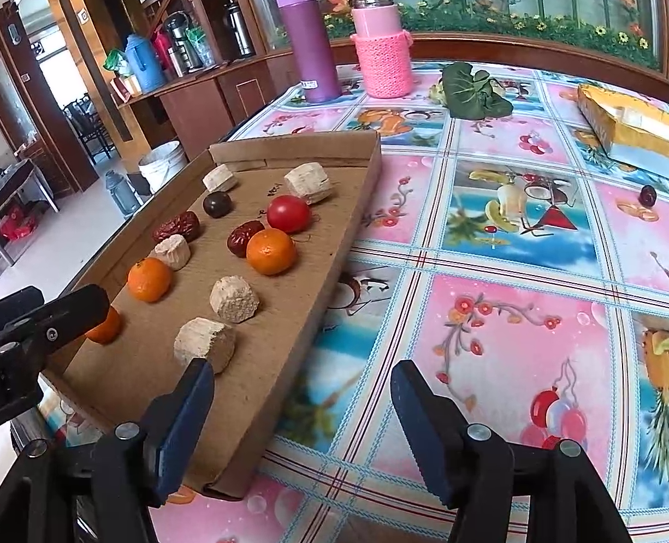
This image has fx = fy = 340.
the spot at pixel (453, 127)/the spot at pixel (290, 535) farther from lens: The spot at pixel (453, 127)
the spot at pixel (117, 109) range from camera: 65.4 in
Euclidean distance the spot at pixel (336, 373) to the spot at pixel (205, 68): 68.1 in
